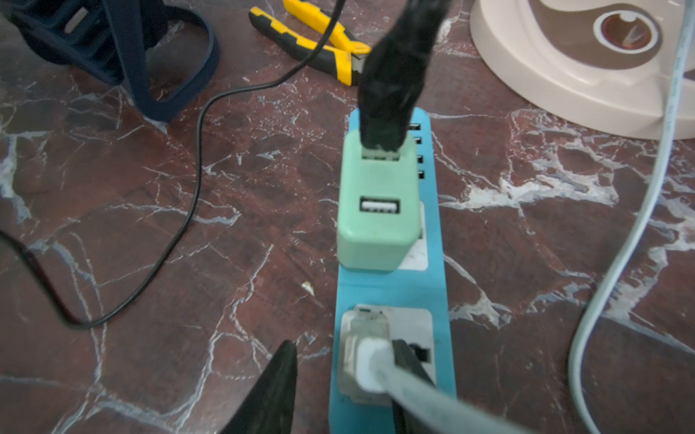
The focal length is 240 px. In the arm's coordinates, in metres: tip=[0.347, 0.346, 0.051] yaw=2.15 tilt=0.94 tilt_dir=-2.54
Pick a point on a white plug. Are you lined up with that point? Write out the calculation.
White plug: at (367, 361)
Spot straight below the gripper: (342, 352)
Gap right in the picture ≈ 0.008 m
Gap up in the picture ≈ -0.001 m
Picture right, in the arm's axes = (cos(yaw), sin(yaw)) = (cos(2.15), sin(2.15)) = (-0.547, 0.837)
Picture up, in the arm's axes = (-sin(yaw), cos(yaw)) = (-0.837, -0.547)
Move = gap right × picture right + gap up × picture up = 0.008 × (-0.547, 0.837) + (-0.001) × (-0.837, -0.547) = (-0.004, 0.007) m
New position = tip + move = (0.347, 0.346) + (-0.004, 0.007) = (0.343, 0.353) m
Distance to move = √((-0.004)² + 0.007²) = 0.008 m
Lined up (within 0.02 m)? 0.008 < 0.02, so yes
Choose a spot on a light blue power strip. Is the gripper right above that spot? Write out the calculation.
Light blue power strip: at (391, 289)
Spot straight below the gripper: (342, 352)
Gap right in the picture ≈ 0.021 m
Gap up in the picture ≈ 0.023 m
Picture right, in the arm's axes = (cos(yaw), sin(yaw)) = (cos(2.15), sin(2.15)) = (-0.547, 0.837)
Picture up, in the arm's axes = (-sin(yaw), cos(yaw)) = (-0.837, -0.547)
Move = gap right × picture right + gap up × picture up = 0.021 × (-0.547, 0.837) + 0.023 × (-0.837, -0.547) = (-0.031, 0.005) m
New position = tip + move = (0.347, 0.346) + (-0.031, 0.005) = (0.316, 0.351) m
Distance to move = √((-0.031)² + 0.005²) = 0.031 m
Lined up (within 0.02 m)? 0.031 ≥ 0.02, so no
